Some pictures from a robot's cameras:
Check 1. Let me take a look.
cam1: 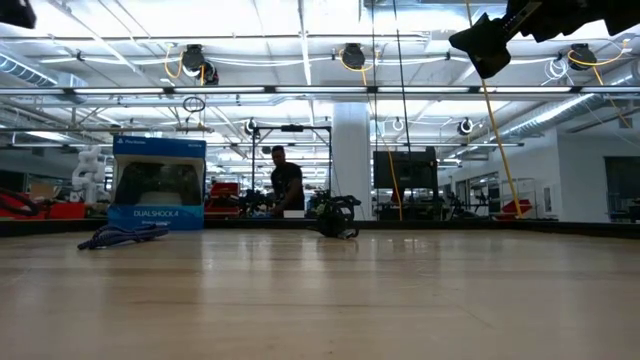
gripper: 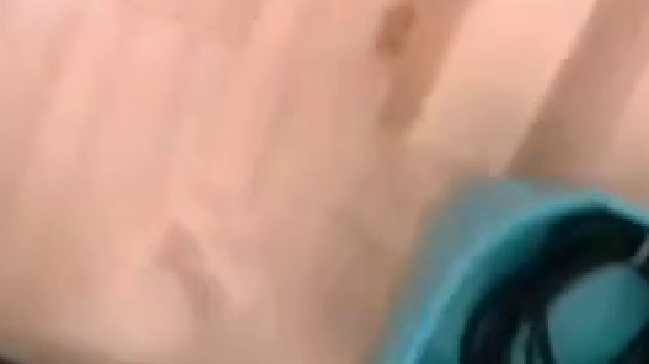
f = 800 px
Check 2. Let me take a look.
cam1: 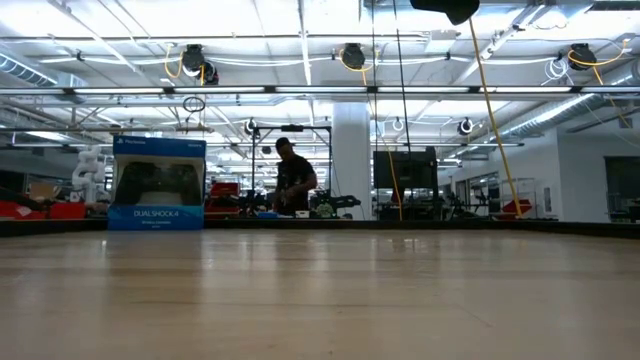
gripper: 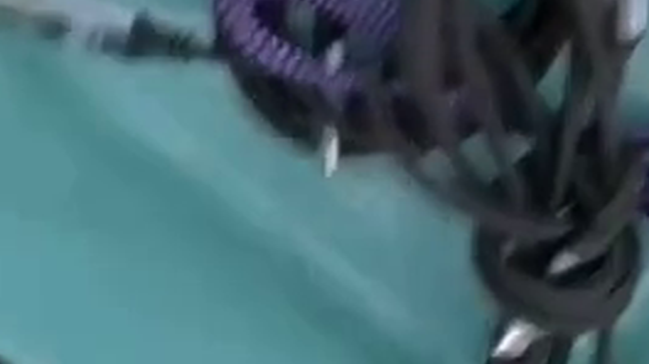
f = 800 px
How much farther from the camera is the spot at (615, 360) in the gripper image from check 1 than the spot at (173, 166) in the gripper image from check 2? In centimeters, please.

7.5 cm.

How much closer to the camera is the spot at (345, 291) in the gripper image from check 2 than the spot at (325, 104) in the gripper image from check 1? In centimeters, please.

3.8 cm.

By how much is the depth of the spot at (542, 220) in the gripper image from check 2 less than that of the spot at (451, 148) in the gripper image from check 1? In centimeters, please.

9.0 cm.

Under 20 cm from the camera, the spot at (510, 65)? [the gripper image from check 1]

No.

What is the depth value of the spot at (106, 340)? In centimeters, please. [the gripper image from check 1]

29.7 cm.

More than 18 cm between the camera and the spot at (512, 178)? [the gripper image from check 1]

Yes.

